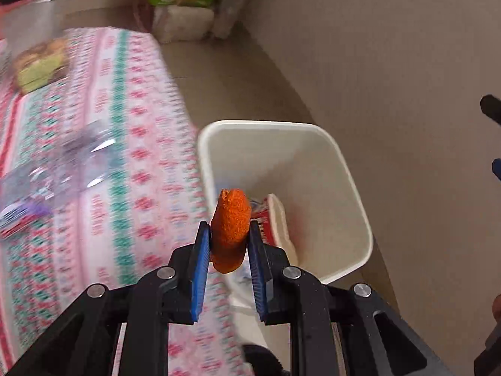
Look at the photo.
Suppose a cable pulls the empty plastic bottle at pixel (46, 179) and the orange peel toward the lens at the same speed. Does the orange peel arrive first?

yes

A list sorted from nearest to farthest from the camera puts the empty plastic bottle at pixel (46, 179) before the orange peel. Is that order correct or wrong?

wrong

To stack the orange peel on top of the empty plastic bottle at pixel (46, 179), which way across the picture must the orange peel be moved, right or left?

left

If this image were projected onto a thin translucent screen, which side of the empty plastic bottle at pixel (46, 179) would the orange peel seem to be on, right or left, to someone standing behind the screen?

left

